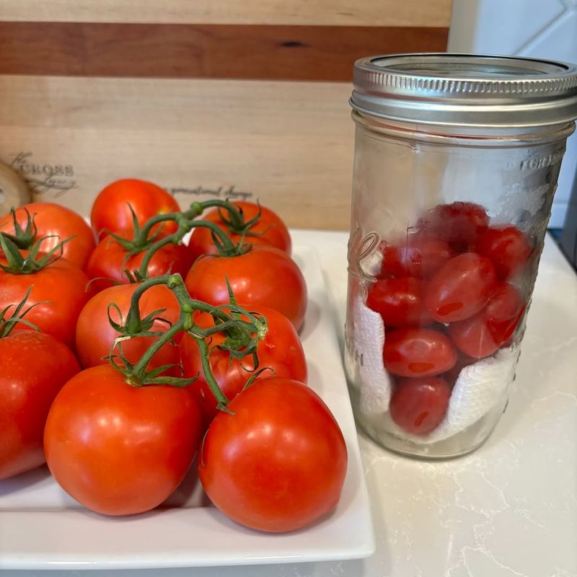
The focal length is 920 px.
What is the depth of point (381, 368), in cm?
47.5
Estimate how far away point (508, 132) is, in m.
0.407
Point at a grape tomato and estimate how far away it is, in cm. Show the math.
Position in the image: (420, 404)
Endpoints: (396, 423), (446, 381)
Apparent span = sqrt((446 - 396)**2 + (423 - 381)**2) = 65 px
Real span ~ 3.3 cm
Distance from the camera = focal length * real span / apparent span = 920 * 3.3 / 65 = 46.7 cm
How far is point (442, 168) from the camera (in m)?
0.455
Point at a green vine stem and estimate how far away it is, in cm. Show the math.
Position in the image: (188, 306)
Endpoints: (117, 339), (266, 332)
Apparent span = sqrt((266 - 117)**2 + (339 - 332)**2) = 149 px
Real span ~ 6.7 cm
Distance from the camera = focal length * real span / apparent span = 920 * 6.7 / 149 = 41.4 cm
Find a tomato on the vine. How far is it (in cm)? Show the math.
Position in the image: (120, 441)
Endpoints: (44, 437), (197, 444)
Apparent span = sqrt((197 - 44)**2 + (444 - 437)**2) = 153 px
Real span ~ 6.8 cm
Distance from the camera = focal length * real span / apparent span = 920 * 6.8 / 153 = 40.9 cm
